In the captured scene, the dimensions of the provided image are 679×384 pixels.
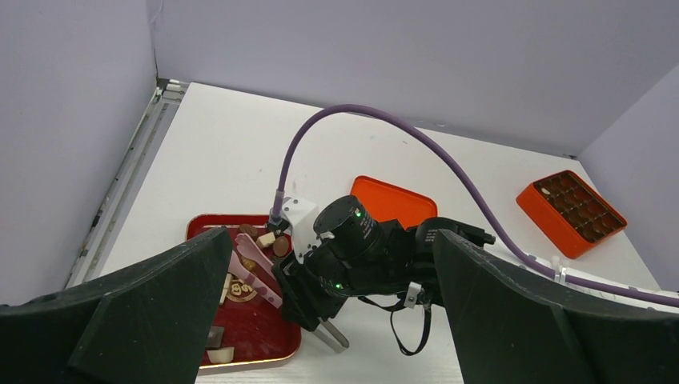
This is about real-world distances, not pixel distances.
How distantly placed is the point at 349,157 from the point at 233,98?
1.010 feet

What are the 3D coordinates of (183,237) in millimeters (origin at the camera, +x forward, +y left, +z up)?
(564, 262, -67)

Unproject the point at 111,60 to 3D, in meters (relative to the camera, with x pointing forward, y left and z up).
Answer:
(0.579, 0.393, 0.229)

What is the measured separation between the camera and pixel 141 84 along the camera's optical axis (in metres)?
0.714

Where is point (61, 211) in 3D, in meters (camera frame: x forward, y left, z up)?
(0.495, 0.408, -0.023)

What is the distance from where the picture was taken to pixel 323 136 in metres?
0.804

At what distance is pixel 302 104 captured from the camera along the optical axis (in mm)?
860

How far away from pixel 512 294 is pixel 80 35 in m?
0.625

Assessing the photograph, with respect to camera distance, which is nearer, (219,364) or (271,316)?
(219,364)

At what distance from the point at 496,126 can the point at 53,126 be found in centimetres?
96.7

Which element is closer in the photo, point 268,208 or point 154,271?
point 154,271

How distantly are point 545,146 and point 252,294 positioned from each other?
953mm

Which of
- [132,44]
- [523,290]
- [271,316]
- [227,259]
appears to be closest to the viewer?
[523,290]

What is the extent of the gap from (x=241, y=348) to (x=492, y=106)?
82.2 centimetres

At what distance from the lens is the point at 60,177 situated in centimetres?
48.4

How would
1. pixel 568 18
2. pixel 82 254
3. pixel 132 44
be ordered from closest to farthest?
pixel 82 254, pixel 132 44, pixel 568 18

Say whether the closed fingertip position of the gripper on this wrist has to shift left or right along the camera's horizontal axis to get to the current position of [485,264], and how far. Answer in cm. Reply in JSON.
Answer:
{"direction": "right", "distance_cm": 4.5}

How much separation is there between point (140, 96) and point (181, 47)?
13.9 centimetres

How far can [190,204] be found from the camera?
607 millimetres

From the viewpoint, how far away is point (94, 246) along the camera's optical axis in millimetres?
553

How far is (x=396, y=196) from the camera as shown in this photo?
0.741 m

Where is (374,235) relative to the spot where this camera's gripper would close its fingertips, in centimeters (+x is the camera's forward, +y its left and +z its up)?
(20.2, -3.5, -2.4)

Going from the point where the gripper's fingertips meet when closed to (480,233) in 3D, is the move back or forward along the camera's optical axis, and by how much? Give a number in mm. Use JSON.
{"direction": "forward", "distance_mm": 190}

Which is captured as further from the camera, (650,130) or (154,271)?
(650,130)

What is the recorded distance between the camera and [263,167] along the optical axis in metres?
0.699

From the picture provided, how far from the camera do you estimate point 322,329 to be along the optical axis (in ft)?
1.727

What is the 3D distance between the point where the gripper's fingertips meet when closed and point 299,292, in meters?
0.300
